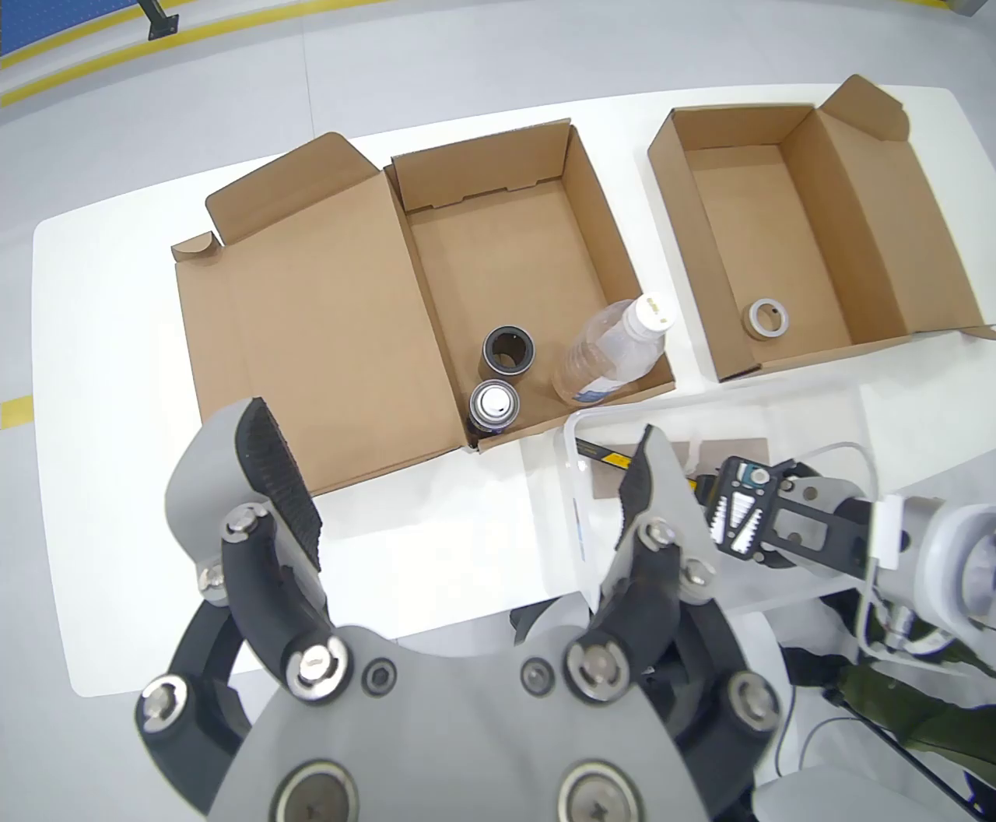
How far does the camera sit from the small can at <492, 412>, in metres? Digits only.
0.320

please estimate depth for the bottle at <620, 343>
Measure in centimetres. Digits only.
27.7

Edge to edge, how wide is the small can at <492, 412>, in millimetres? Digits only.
43

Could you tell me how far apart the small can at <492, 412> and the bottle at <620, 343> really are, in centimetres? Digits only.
11.5

